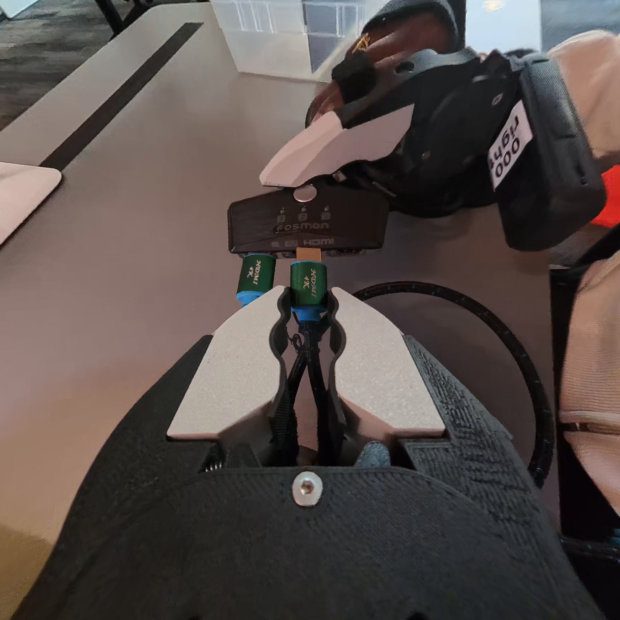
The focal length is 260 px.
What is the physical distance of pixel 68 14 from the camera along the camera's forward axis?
9.321 feet

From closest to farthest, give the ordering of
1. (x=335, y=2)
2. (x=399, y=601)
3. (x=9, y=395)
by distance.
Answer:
(x=399, y=601), (x=9, y=395), (x=335, y=2)

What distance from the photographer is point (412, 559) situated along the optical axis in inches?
1.61

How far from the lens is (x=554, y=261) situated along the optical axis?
2.992 ft

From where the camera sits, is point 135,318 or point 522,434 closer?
point 522,434

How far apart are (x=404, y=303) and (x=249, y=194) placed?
203 mm

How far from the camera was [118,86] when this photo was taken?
17.18 inches

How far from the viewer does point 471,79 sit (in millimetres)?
135

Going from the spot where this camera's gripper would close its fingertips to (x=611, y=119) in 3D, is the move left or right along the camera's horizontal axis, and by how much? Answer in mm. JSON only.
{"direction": "right", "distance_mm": 222}

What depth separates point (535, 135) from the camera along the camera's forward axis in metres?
0.134

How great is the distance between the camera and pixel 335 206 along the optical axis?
0.504ft

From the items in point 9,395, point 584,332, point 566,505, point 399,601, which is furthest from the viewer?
point 9,395

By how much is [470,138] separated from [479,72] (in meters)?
0.035

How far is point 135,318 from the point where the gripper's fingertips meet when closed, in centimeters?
18.1

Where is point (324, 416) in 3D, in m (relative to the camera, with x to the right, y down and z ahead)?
(0.008, 0.058, 0.142)

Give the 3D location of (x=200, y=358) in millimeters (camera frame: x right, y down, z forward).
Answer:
(-36, 16, 85)

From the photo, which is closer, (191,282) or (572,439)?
(572,439)

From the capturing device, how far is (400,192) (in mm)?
191

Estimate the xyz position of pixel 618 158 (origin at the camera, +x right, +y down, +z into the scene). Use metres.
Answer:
(0.248, -0.121, 0.209)

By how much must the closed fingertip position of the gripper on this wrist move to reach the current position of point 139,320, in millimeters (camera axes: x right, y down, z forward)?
(-152, 19, 89)

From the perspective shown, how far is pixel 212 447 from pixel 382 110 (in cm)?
16.6

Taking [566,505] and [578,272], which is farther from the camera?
[578,272]

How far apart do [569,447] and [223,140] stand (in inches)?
17.59

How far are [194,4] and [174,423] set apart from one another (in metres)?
0.877

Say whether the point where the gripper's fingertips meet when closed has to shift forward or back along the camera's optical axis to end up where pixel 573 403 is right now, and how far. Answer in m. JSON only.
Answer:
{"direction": "forward", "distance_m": 0.028}

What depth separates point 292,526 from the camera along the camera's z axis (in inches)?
1.76

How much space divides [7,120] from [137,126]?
2834mm
